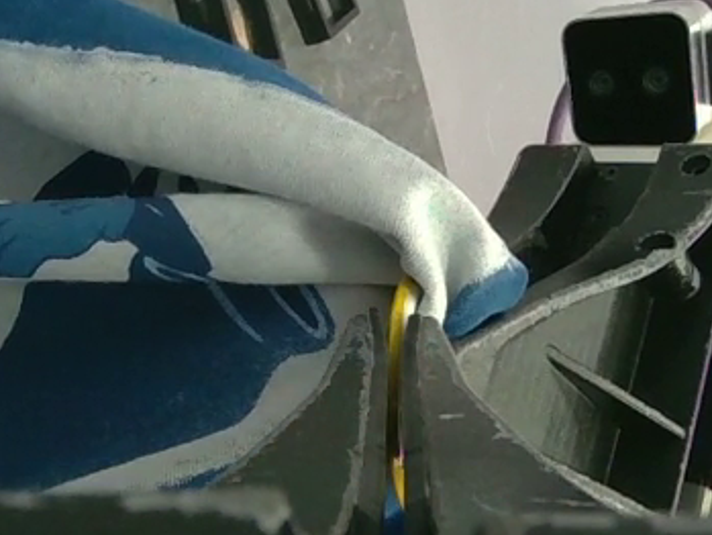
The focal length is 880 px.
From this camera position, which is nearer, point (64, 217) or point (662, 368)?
point (64, 217)

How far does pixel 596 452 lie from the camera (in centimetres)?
19.9

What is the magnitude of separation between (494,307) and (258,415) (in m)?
0.061

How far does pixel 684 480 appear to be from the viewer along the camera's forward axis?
0.671ft

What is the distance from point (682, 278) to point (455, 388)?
0.123m

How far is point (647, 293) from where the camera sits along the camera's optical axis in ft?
0.707

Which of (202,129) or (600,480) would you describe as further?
(600,480)

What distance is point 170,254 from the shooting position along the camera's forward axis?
0.547 ft

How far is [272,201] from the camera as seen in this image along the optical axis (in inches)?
6.48

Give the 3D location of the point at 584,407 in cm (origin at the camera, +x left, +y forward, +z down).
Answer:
(-5.0, 19.3, 3.1)

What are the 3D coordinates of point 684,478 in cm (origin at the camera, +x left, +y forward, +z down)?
(-7.7, 20.5, 5.0)

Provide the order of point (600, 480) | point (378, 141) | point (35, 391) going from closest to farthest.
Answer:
point (378, 141) → point (600, 480) → point (35, 391)

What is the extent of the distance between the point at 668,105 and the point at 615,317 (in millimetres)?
91

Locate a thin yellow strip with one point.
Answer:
(402,309)

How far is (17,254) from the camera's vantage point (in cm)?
17.7

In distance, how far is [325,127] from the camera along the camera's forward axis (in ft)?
0.525

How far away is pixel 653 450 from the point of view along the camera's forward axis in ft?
0.665

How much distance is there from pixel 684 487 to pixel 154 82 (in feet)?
0.483
